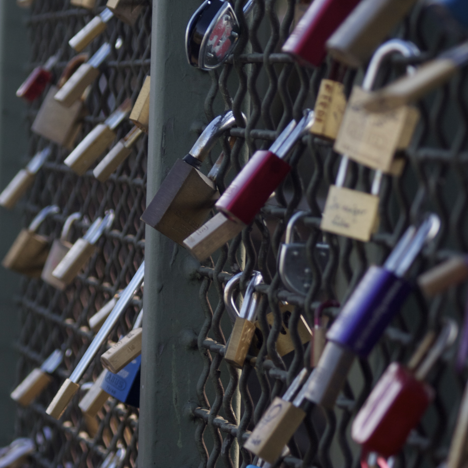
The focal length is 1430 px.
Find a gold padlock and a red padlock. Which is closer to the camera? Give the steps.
Gold padlock: pixel (97, 140), depth: about 84.0 cm
Red padlock: pixel (399, 399), depth: about 55.9 cm
Comparison: 55.9 < 84.0
Answer: red padlock
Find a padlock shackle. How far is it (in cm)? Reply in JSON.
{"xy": [383, 55], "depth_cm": 59.0}
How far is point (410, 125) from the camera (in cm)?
57.2
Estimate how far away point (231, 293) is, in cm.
73.2
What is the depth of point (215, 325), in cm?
74.5
